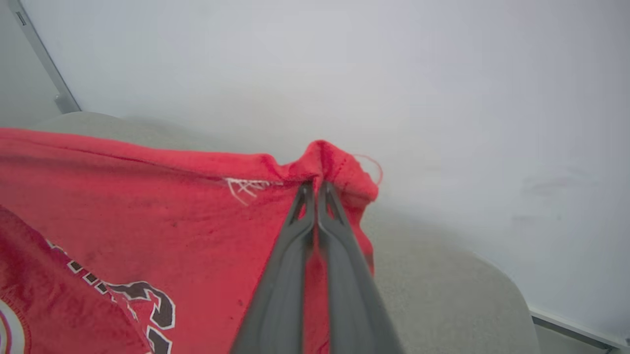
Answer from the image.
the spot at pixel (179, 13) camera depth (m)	0.483
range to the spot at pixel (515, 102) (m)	0.374
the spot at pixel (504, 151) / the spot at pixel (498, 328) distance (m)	0.294
